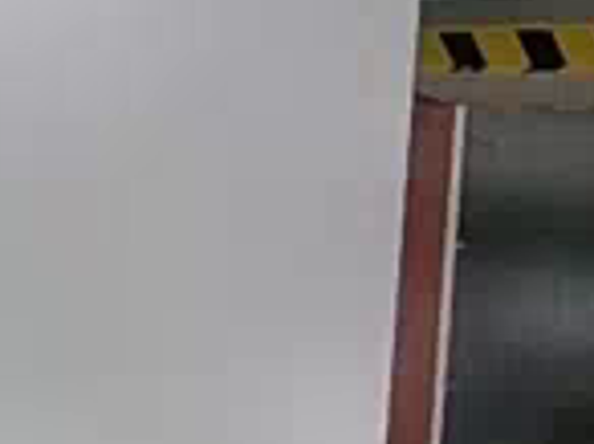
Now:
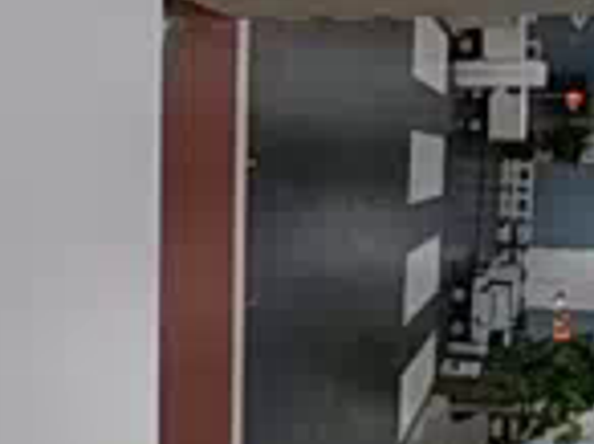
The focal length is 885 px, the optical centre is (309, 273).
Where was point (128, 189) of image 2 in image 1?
[366, 364]
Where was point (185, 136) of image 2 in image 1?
hidden
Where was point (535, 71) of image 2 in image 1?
out of view
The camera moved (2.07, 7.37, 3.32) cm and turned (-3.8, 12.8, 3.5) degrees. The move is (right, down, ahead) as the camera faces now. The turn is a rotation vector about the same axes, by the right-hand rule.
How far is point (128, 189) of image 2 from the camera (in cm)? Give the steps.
Same point in image 1: (366, 364)
Lens distortion: small
With the camera's turn undone = (366, 364) rotated by (3.8, -12.8, -3.5) degrees = (171, 308)
Shift in y = 308 − 189 = 119 px
Pixels from centre = 308 − 273 = 35 px
Depth = (focal length × move down − pixels from centre × move ahead) / shift = (885 × 7.37 − 35 × 3.32) / 119 = (6522.45 − 116.2) / 119 = 6406.25 / 119 = 53.8 cm
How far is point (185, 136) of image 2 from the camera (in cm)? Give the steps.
Same point in image 1: hidden, so can't triangulate
Depth by eye ≈ 271.9 cm
